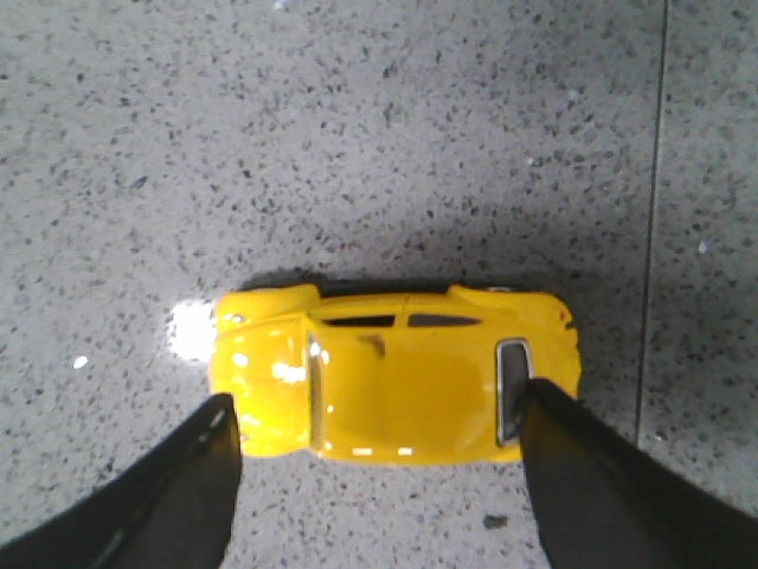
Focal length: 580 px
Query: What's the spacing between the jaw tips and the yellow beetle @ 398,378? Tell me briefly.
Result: The distance separating the yellow beetle @ 398,378 from the fingertips is 27 mm.
